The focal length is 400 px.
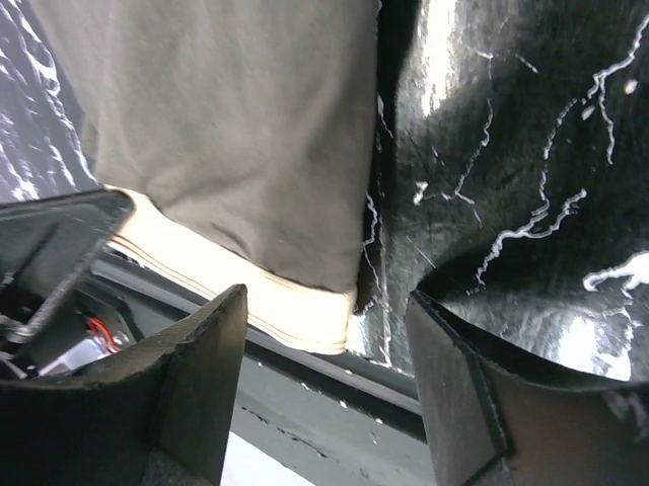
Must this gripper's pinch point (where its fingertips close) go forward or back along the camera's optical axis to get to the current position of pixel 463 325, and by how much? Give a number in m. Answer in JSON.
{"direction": "back", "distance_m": 0.045}

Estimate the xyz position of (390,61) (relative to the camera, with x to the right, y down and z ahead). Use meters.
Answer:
(0.017, -0.052, 0.110)

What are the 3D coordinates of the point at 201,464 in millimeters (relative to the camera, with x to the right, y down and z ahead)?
(-32, 54, 98)

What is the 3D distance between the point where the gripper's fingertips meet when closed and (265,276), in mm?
34

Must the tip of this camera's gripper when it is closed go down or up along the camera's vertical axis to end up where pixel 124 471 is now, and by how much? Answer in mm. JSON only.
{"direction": "down", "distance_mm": 18}

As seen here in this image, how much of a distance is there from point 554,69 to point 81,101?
220mm

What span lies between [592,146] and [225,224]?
130mm

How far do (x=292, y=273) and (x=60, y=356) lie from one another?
0.327 metres

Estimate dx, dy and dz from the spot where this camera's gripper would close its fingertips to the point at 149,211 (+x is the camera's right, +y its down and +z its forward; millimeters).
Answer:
(-87, -37, 48)

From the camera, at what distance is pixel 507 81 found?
0.096 meters

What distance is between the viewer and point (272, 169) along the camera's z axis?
13.8 cm

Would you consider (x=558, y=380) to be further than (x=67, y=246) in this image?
No

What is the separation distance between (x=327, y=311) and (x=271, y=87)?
87 mm

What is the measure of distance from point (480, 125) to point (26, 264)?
209 millimetres

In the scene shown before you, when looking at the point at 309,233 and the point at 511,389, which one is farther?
the point at 309,233

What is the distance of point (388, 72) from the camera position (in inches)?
4.40

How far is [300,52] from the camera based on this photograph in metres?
0.110

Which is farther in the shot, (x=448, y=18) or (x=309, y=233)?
(x=309, y=233)

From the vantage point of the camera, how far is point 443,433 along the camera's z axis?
0.102 m

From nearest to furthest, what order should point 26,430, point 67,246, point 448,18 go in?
point 26,430, point 448,18, point 67,246

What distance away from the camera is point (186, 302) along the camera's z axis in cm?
28.4

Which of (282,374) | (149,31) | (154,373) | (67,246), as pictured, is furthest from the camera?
(282,374)

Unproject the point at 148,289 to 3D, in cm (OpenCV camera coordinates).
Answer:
(-13.9, 3.2, 30.6)

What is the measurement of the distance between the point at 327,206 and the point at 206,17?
7.1 cm

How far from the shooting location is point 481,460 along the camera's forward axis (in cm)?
7.7

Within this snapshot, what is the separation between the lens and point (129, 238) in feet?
0.699

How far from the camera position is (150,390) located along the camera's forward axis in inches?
2.77
